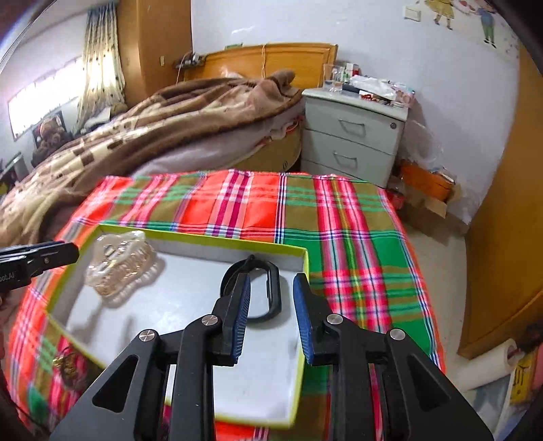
Which is the more faraway one, the box @ x=285, y=345 or the grey nightstand @ x=353, y=136?
The grey nightstand.
Which is the more faraway one, the spot at x=232, y=277 or the spot at x=216, y=340?
The spot at x=232, y=277.
Which is the more faraway one, the spot at x=208, y=102 or the spot at x=262, y=297?
The spot at x=208, y=102.
Which is the more faraway one, the spot at x=306, y=308 or the spot at x=227, y=142?
The spot at x=227, y=142.
What's the camera depth reading for the spot at x=339, y=209? [centimetres] No need to be exact.
About 27 centimetres.
Straight-line distance, the box @ x=285, y=345 to the grey nightstand @ x=353, y=136? [centimetres] No need to be exact.
About 74 centimetres.
